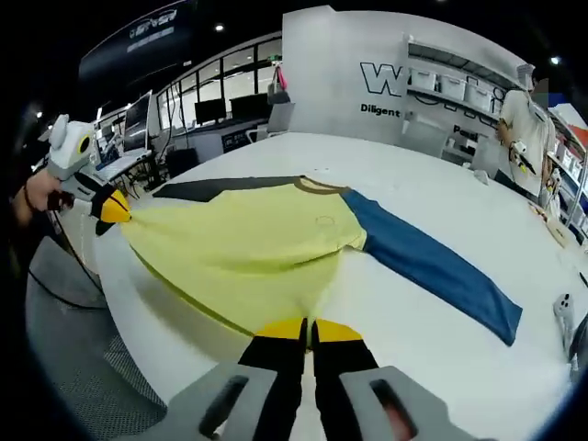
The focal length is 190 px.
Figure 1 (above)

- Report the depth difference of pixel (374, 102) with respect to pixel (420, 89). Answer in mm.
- That's about 751 mm.
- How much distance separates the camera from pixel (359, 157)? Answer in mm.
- Estimated at 655 mm.
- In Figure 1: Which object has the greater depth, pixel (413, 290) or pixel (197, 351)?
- That would be pixel (413, 290).
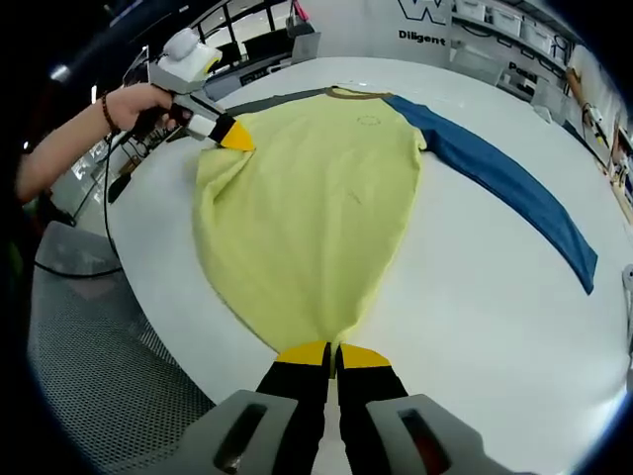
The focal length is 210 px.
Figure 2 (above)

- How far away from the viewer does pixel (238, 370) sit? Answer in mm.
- Approximately 115 mm.
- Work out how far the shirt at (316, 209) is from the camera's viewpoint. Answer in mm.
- The depth is 174 mm.
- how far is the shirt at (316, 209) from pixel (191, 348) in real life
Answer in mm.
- approx 156 mm
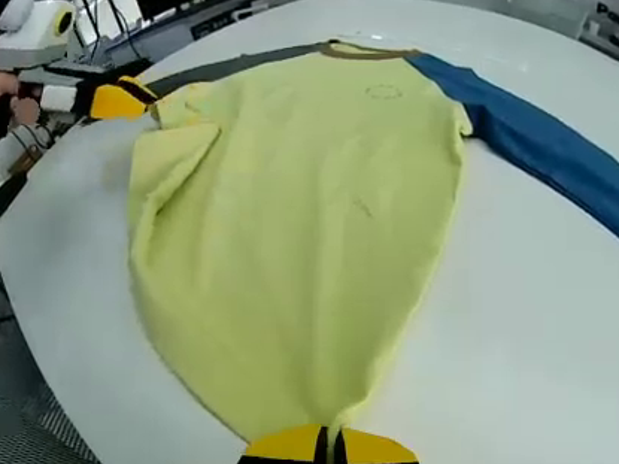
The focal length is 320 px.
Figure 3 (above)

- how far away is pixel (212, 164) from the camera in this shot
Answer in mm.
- Pixel (212, 164) sits about 237 mm away.
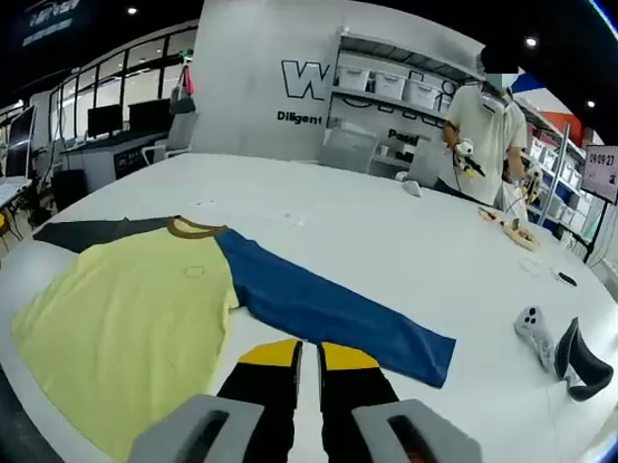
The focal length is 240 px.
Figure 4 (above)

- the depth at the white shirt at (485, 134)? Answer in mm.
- The white shirt at (485, 134) sits about 872 mm away.
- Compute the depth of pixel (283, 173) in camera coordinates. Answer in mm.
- Roughly 863 mm.
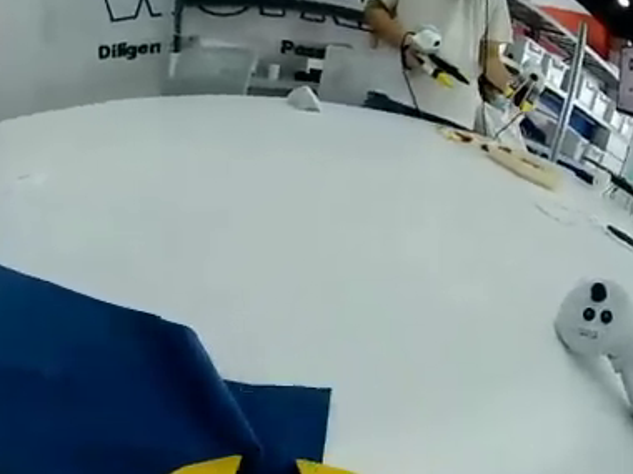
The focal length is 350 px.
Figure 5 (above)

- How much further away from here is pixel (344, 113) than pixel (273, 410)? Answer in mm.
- 655 mm more distance.
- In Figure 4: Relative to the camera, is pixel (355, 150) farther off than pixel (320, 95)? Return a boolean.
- false
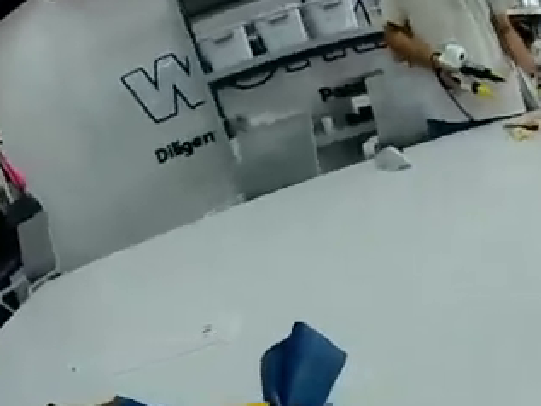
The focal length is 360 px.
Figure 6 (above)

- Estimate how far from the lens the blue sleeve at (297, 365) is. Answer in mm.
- Around 123 mm.
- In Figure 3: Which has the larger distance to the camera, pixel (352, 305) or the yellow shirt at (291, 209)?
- The yellow shirt at (291, 209) is further.
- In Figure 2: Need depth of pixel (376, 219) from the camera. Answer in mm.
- The camera is 161 mm from pixel (376, 219).
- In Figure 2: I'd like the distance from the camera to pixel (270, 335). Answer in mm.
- Maybe 126 mm.
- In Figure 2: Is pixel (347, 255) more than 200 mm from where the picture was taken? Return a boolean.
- false
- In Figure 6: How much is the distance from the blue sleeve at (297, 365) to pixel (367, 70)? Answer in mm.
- My estimate is 2732 mm.
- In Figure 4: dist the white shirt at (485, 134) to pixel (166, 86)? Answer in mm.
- Around 4035 mm.
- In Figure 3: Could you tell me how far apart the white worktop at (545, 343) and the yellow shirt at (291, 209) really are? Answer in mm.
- Roughly 157 mm in a straight line.
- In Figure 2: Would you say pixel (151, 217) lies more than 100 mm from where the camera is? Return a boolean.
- true
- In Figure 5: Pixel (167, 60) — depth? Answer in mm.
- Looks like 2095 mm.
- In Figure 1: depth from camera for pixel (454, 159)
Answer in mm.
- Approximately 1459 mm.
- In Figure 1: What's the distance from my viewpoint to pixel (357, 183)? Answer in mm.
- Depth: 469 mm.
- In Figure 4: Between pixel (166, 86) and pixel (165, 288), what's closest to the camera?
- Pixel (165, 288) is closer.
